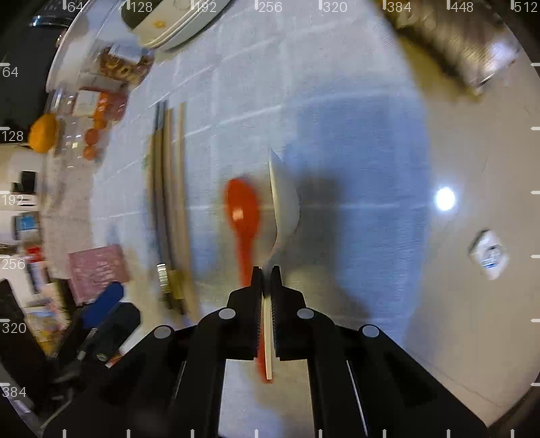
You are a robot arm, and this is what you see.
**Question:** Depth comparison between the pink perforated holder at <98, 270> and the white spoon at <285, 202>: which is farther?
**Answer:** the pink perforated holder

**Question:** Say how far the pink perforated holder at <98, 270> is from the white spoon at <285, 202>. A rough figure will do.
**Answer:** 30 cm

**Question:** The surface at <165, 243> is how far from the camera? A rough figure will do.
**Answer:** 20 cm

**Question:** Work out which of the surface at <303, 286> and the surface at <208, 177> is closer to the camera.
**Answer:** the surface at <303, 286>

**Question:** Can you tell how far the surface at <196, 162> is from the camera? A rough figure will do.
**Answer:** 17 cm

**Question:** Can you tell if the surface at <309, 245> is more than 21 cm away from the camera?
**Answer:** no

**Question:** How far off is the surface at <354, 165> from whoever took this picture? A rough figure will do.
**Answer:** 11 cm

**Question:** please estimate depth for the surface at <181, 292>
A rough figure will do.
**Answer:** 20 cm

